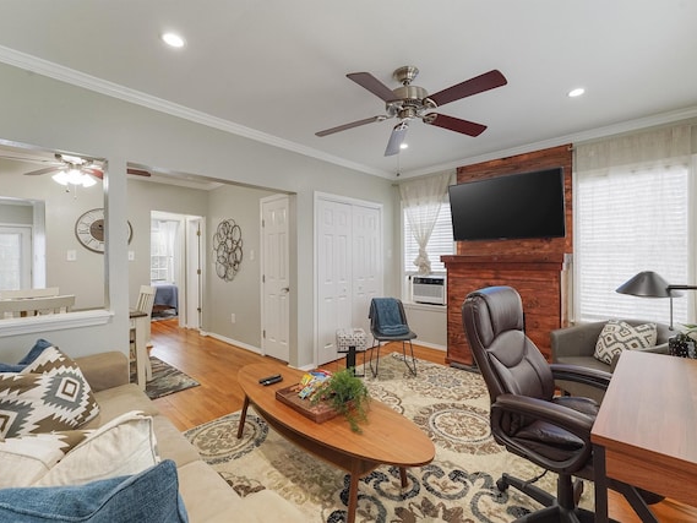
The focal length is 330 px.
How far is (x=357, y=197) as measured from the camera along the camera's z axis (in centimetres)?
454

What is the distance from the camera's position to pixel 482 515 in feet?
5.29

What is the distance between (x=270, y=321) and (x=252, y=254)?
1016mm

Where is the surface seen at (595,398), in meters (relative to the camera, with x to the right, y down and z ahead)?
(1.81, 1.00, 2.29)

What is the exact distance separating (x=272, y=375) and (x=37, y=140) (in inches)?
87.9

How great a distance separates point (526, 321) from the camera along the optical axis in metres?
3.38

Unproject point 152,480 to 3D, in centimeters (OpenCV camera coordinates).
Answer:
(-36, 41, 62)

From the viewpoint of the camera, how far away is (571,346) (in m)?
2.81

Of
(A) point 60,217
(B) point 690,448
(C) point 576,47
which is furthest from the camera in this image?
(A) point 60,217

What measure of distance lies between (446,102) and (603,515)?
2.17m

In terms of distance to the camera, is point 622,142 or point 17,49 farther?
point 622,142

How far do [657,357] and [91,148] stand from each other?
3.84m

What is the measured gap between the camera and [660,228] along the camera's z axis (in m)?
2.87

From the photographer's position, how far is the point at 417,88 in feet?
7.27

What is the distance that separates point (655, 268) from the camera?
9.44 ft

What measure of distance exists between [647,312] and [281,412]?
338cm

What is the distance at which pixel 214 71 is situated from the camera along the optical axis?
233cm

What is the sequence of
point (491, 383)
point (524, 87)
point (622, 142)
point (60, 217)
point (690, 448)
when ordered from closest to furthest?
1. point (690, 448)
2. point (491, 383)
3. point (524, 87)
4. point (622, 142)
5. point (60, 217)

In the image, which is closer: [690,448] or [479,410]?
[690,448]

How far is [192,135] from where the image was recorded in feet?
9.69

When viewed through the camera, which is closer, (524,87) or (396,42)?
(396,42)

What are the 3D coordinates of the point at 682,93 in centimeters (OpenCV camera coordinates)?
(269, -135, 248)

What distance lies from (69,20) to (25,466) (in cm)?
223
